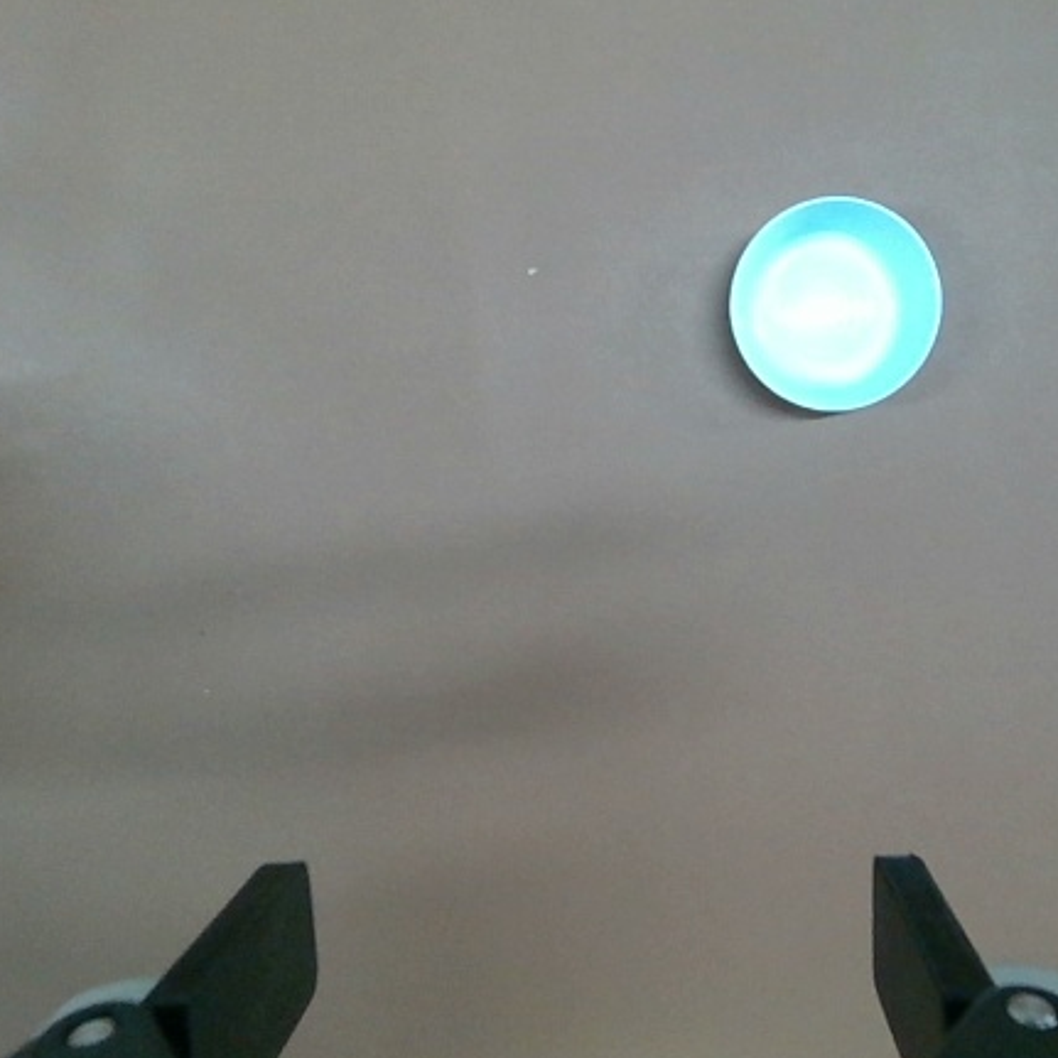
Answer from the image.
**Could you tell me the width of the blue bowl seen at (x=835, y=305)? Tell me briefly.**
Approximately 123 mm.

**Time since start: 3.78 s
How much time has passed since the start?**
3.78 s have passed since the start.

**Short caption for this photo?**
Overhead view from an open gripper

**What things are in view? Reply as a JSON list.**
["light blue bowl", "two dark gripper fingers", "grey-brown surface"]

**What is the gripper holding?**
Nothing

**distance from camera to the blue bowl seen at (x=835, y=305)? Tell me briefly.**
The depth is 573 mm.

